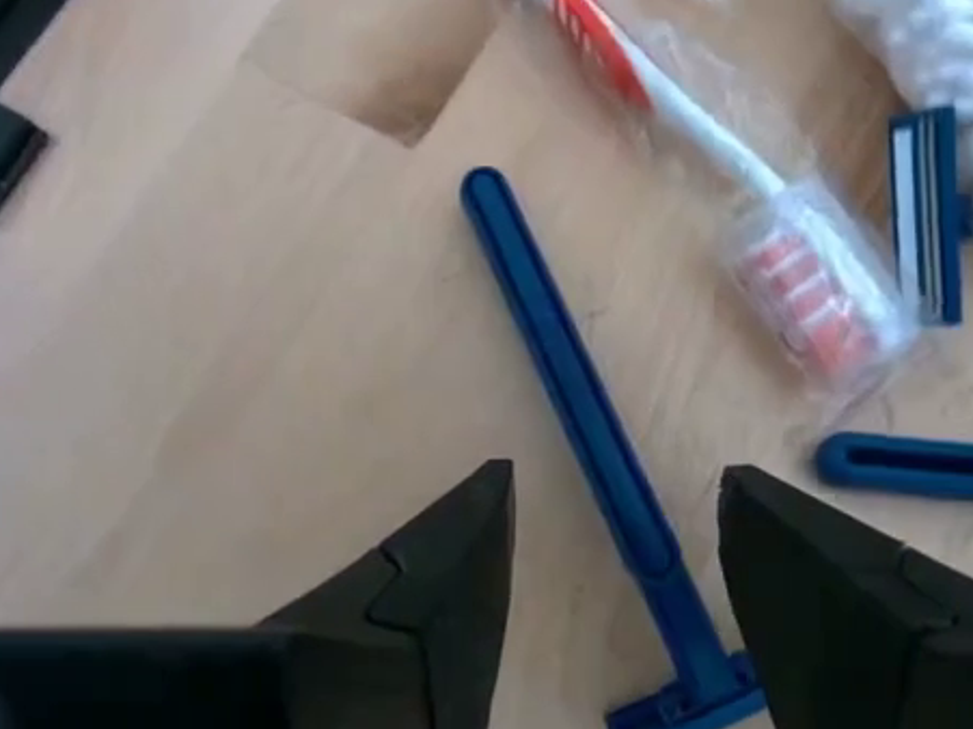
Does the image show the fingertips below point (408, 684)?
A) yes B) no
B) no
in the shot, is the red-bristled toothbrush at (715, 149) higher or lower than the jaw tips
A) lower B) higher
B) higher
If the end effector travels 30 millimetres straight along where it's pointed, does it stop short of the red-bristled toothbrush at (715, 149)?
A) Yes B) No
A) Yes
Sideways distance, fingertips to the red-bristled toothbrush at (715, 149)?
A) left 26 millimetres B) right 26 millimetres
B) right 26 millimetres
